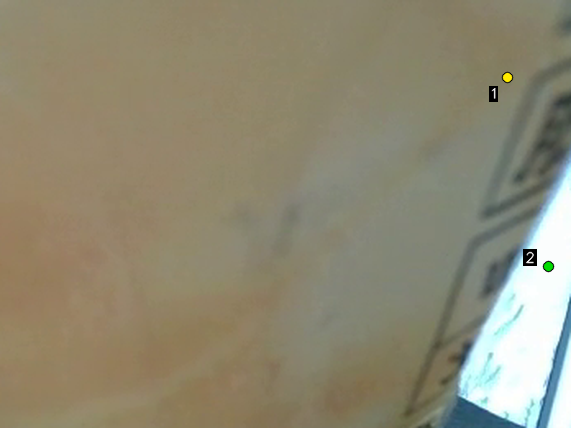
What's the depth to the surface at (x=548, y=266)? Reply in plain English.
The camera is separated from the surface at (x=548, y=266) by 299 millimetres.
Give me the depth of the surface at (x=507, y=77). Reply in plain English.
The photo places the surface at (x=507, y=77) at a depth of 49 millimetres.
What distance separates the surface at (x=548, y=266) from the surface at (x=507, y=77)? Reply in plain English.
The 3D distance between the surface at (x=548, y=266) and the surface at (x=507, y=77) comes to 270 millimetres.
